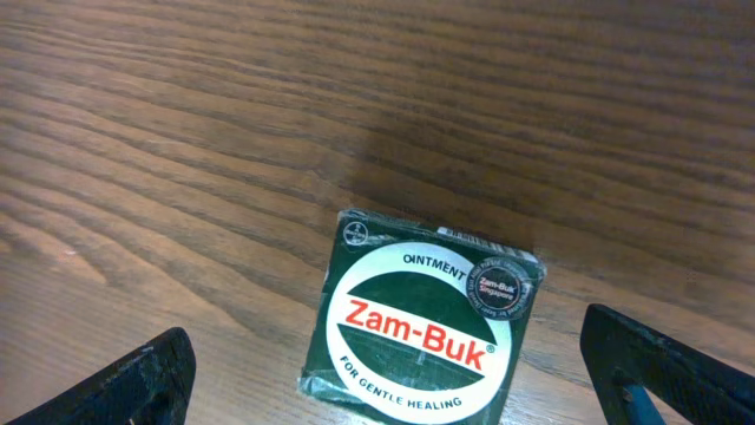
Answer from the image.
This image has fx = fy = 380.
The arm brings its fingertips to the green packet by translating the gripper 2 cm right, 0 cm up and 2 cm forward.
